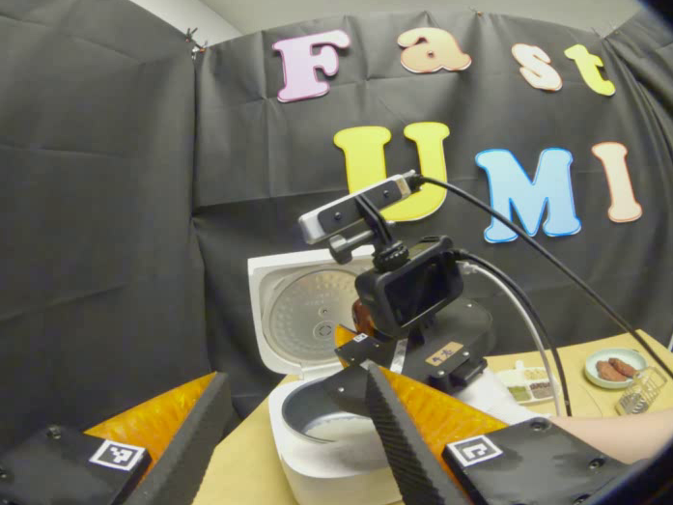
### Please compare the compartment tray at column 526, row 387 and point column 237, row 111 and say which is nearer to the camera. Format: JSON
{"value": "compartment tray at column 526, row 387"}

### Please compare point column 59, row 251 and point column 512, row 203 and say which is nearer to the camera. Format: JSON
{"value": "point column 59, row 251"}

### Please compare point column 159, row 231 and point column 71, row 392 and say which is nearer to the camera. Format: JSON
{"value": "point column 71, row 392"}

